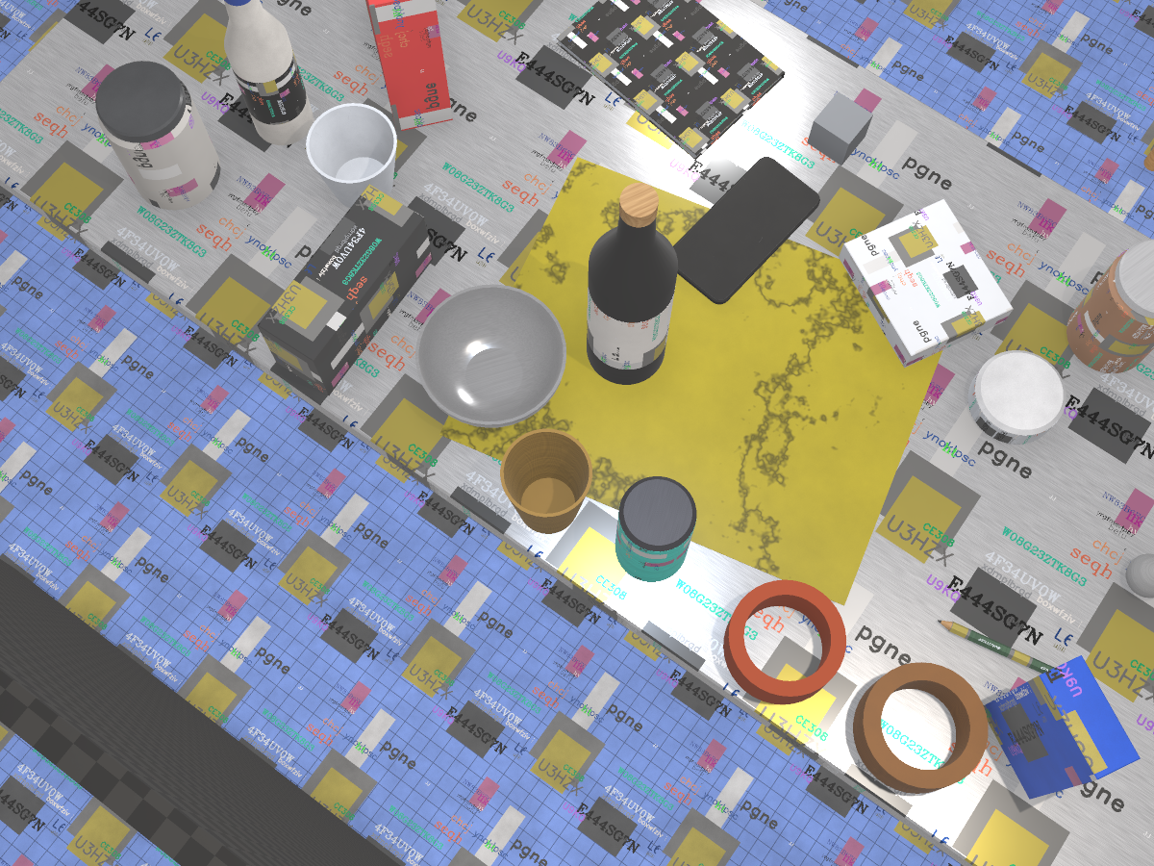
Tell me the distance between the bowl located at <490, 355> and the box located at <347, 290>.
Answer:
0.16 m
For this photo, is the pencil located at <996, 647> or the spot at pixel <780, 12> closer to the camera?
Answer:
the pencil located at <996, 647>
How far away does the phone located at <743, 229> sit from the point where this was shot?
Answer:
1.44 m
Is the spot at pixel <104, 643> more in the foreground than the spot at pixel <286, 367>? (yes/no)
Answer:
no
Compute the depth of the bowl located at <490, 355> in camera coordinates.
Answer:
1.40 m
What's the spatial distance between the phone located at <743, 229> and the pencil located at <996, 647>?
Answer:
0.47 m
